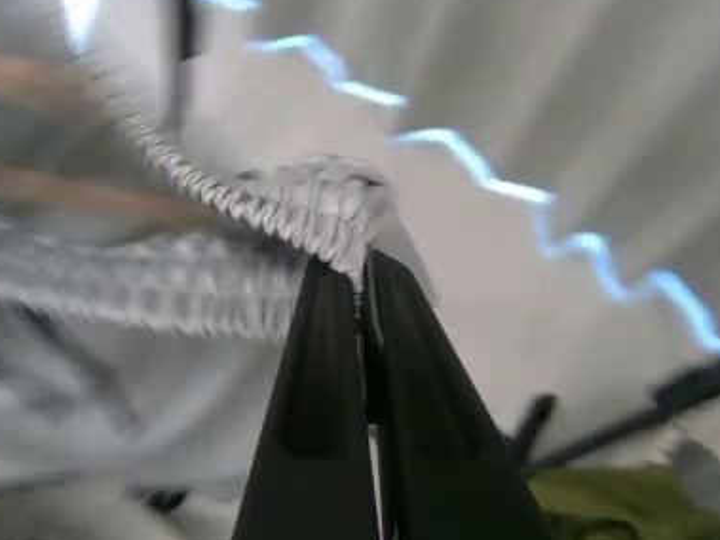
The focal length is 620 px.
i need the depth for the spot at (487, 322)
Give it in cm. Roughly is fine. 123 centimetres.
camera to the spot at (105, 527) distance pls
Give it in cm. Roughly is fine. 67 centimetres.
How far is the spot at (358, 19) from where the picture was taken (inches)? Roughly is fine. 53 inches.
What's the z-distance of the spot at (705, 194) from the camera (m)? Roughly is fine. 1.12 metres.
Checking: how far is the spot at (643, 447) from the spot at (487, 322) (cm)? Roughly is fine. 55 centimetres.
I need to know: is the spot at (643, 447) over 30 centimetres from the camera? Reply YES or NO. YES.
